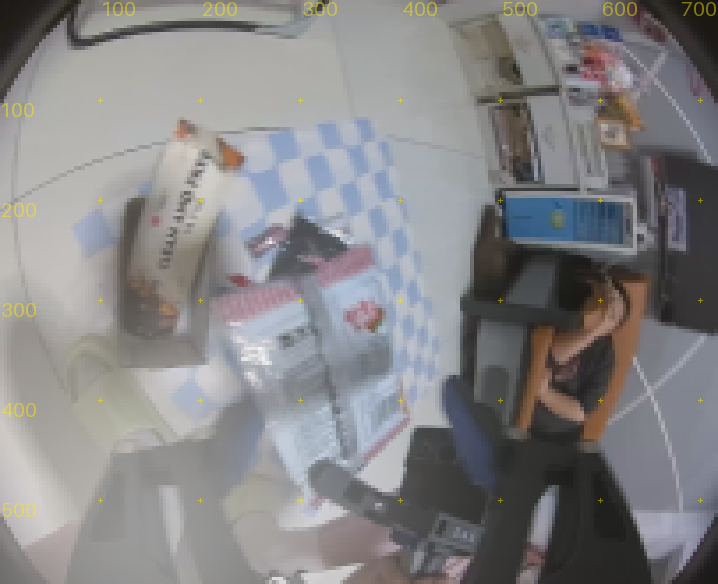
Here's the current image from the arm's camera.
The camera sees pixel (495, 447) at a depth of 2.9 in.
